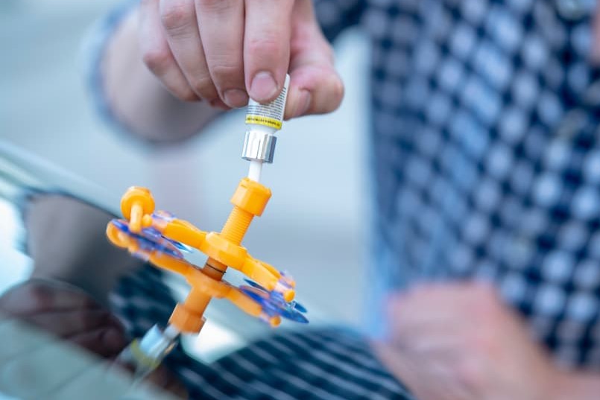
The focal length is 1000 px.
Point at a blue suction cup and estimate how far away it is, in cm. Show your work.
Position in the image: (151, 240)
Opposite edges: (111, 223), (182, 254)
Apparent span = √((182 - 111)² + (254 - 223)²) = 77 px
Actual span ≈ 3.1 cm
Distance = focal length · actual span / apparent span = 1000 · 3.1 / 77 = 40.3 cm
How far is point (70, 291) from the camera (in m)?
0.38
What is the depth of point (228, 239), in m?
0.38
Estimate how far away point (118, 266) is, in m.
0.40
